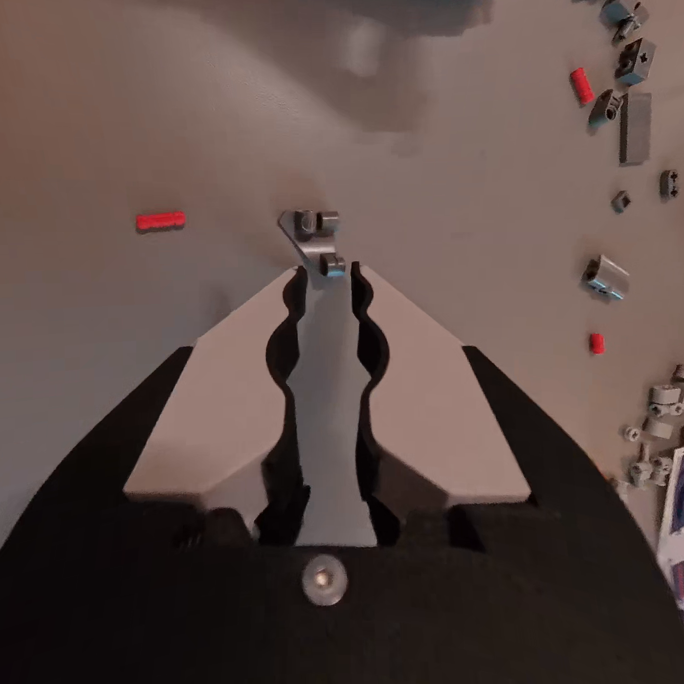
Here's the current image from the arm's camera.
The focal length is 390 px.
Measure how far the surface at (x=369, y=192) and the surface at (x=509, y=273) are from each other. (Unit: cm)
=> about 7.9 centimetres
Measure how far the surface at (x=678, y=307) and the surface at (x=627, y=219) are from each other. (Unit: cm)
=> about 6.6 centimetres
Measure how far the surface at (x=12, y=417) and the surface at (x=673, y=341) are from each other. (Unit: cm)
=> about 31.8 centimetres
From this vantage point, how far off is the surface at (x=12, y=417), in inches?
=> about 5.2 inches
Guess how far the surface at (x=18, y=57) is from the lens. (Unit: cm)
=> about 11.0 centimetres
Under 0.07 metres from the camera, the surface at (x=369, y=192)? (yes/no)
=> no
